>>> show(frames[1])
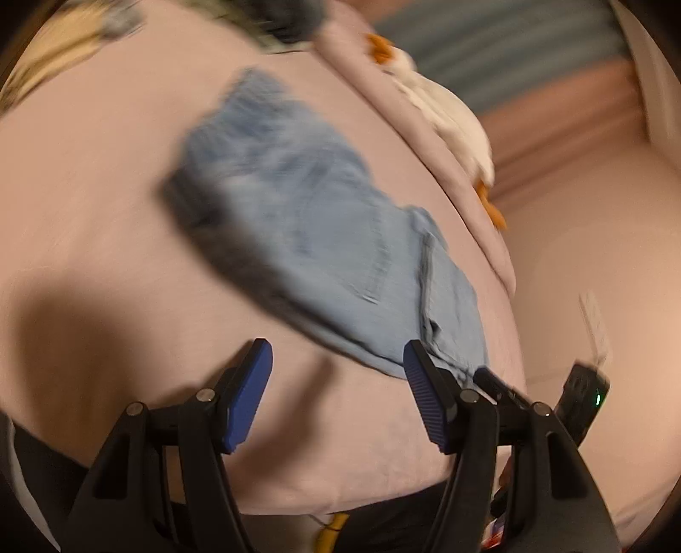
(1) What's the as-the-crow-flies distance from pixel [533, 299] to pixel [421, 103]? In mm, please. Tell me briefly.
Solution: Somewhere around 1145 mm.
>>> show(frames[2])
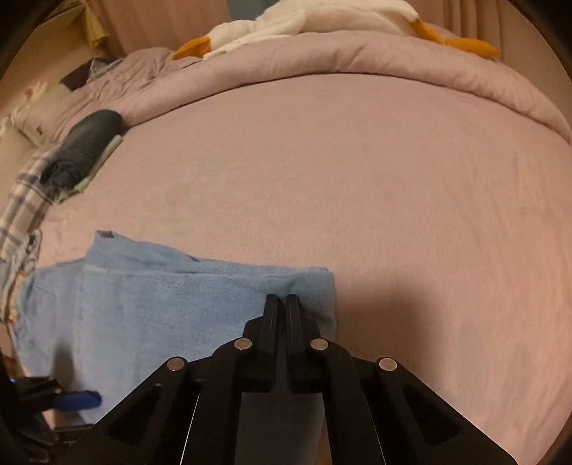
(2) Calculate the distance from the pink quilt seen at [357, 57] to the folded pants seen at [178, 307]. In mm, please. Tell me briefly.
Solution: About 385 mm apart.
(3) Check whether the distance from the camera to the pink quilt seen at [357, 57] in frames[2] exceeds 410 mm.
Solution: nope
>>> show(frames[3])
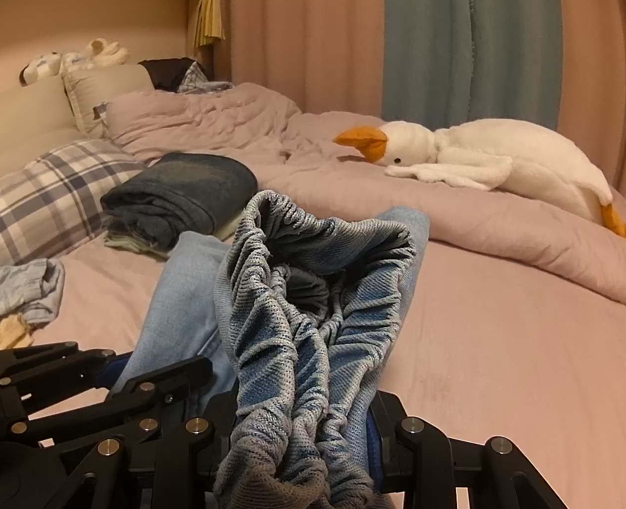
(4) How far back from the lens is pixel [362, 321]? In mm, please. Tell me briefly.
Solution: It's 109 mm away.
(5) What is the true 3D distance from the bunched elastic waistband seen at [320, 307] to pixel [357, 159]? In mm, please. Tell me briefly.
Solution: About 548 mm apart.
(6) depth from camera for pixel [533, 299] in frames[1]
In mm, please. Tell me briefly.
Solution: Maybe 1136 mm.
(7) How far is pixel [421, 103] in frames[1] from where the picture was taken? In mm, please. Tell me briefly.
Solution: Maybe 601 mm.
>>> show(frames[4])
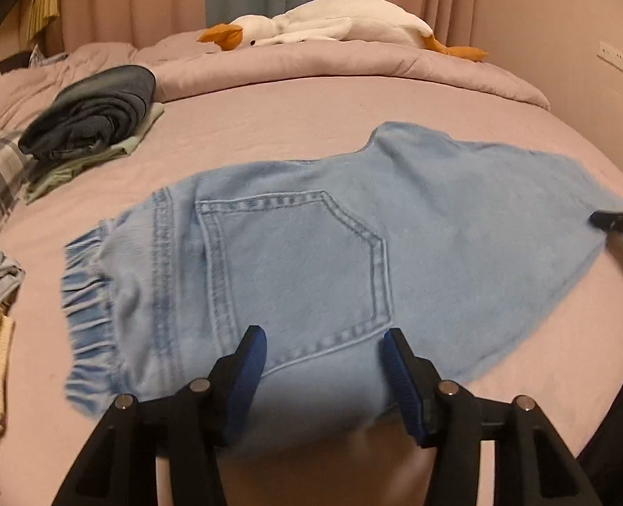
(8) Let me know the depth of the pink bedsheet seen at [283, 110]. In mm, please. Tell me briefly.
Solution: Its depth is about 325 mm.
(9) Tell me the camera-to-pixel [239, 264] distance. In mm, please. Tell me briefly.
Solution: 135 mm.
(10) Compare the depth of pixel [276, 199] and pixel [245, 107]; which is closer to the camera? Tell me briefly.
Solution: The closer one is pixel [276, 199].
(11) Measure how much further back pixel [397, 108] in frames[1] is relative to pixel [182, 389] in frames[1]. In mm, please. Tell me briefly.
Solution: Around 414 mm, I think.
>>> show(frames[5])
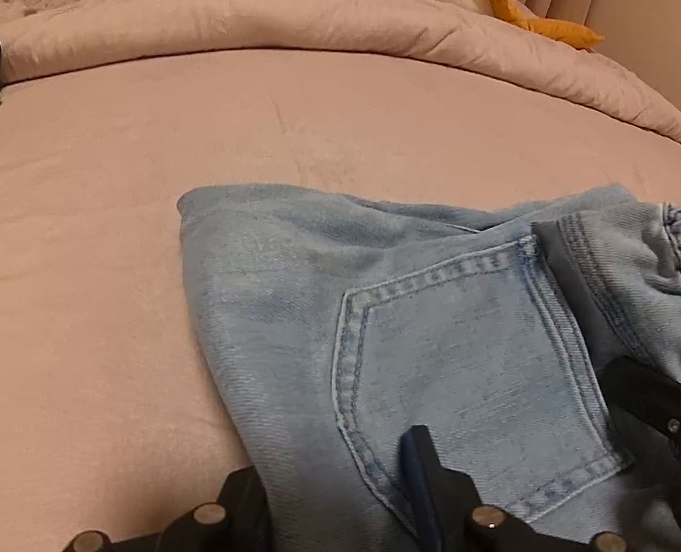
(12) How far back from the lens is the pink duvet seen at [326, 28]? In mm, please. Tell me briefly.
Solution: It's roughly 416 mm from the lens.
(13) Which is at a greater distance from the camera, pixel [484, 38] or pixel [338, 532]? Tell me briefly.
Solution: Pixel [484, 38], by depth.
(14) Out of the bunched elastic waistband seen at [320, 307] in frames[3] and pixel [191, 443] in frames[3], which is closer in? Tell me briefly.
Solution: Pretty sure it's pixel [191, 443] in frames[3].
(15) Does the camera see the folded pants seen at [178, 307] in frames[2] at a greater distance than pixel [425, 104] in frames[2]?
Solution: nope
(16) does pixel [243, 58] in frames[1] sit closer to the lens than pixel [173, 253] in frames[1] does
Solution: nope
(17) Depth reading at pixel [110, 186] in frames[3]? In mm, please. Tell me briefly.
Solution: Roughly 469 mm.
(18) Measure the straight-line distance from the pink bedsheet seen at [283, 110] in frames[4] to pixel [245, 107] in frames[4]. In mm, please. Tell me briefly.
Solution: Just about 62 mm.
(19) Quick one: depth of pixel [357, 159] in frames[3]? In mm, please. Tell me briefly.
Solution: That's 613 mm.
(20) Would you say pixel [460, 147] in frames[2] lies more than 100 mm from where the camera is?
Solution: yep
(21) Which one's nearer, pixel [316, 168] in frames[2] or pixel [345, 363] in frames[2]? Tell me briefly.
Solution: Should be pixel [345, 363] in frames[2].
